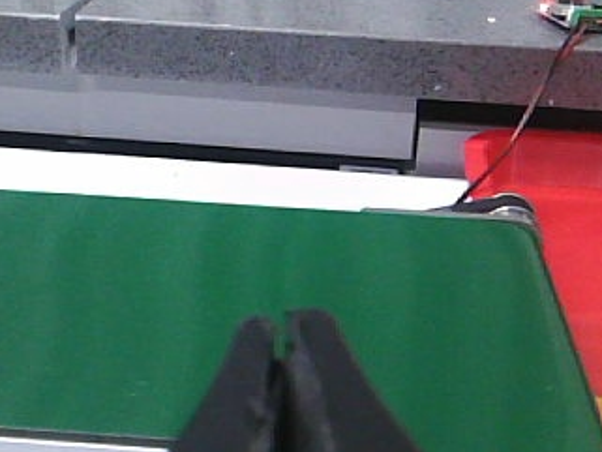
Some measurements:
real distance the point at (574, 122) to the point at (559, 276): 5 inches
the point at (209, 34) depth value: 22 inches
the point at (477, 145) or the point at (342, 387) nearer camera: the point at (342, 387)
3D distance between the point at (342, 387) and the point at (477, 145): 20 inches
